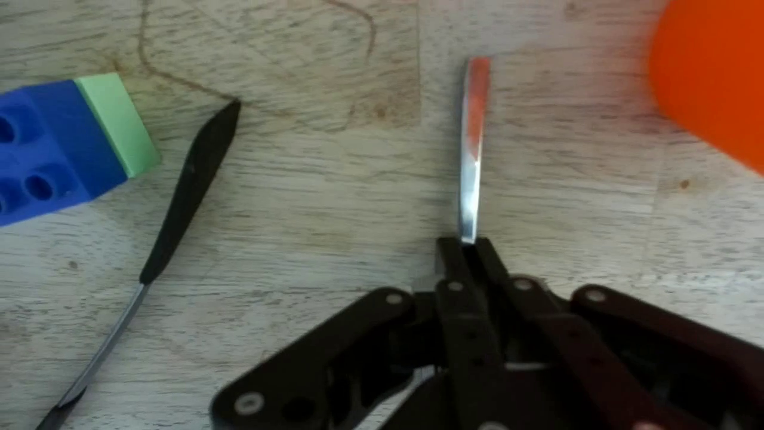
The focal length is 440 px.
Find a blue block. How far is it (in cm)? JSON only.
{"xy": [59, 162], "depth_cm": 11.5}
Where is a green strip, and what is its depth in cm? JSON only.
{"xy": [102, 88], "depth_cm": 13.5}
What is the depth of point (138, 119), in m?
0.149
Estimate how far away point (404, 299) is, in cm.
12.0
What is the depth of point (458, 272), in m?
0.137
